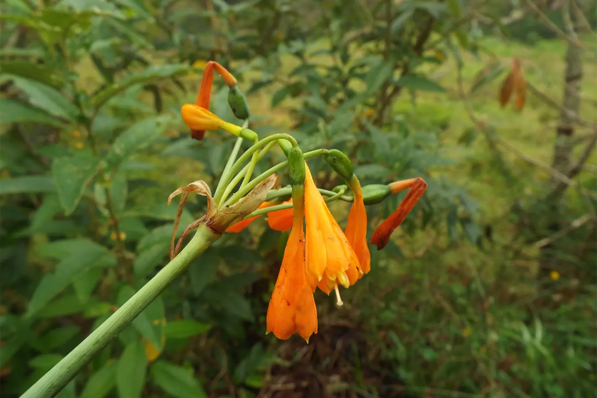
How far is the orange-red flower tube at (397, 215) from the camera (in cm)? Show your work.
Edges: (419, 177), (370, 243)
Real span ≈ 2.7 cm
Apparent span = √((419 − 370)² + (243 − 177)²) = 82 px
Focal length ≈ 380 px
Depth = focal length × real span / apparent span = 380 × 2.7 / 82 = 12.5 cm
